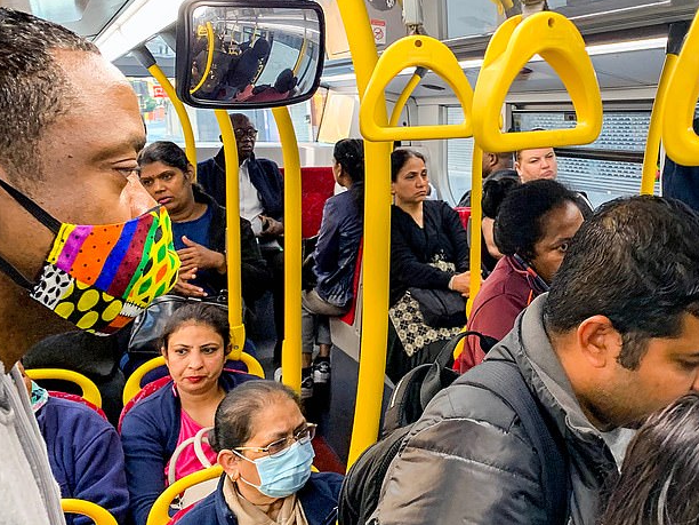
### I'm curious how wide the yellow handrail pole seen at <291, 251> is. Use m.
approximately 0.04 m

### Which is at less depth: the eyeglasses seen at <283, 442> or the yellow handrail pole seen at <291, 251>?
the eyeglasses

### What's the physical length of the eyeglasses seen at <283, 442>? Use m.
approximately 0.17 m

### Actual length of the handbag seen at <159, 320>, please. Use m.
approximately 0.30 m

